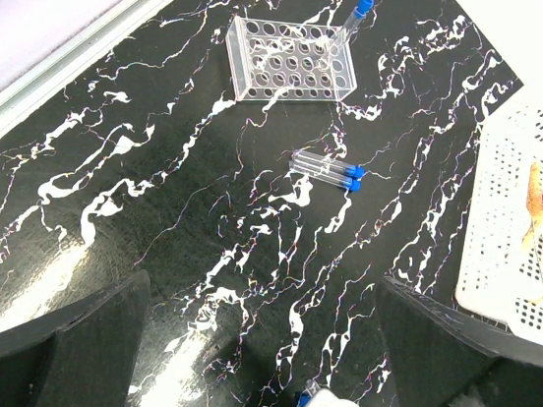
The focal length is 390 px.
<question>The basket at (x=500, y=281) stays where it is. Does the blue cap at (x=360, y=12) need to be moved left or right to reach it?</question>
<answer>right</answer>
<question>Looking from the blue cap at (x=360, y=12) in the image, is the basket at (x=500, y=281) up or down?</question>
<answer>down</answer>
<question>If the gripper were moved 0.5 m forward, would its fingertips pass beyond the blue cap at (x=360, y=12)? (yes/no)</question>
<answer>yes</answer>
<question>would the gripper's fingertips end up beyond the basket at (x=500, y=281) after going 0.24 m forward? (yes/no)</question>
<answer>yes</answer>
